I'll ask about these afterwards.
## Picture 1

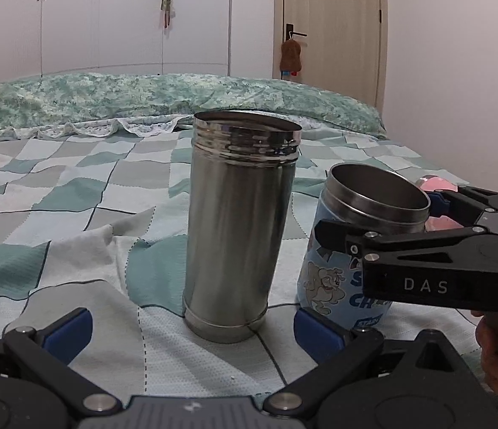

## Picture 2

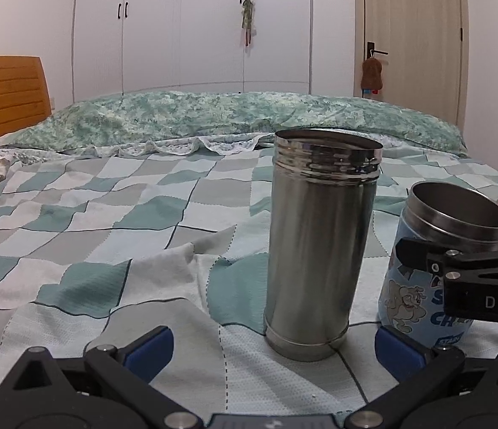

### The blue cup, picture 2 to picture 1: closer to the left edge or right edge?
Left edge

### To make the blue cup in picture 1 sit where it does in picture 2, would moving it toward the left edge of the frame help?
No

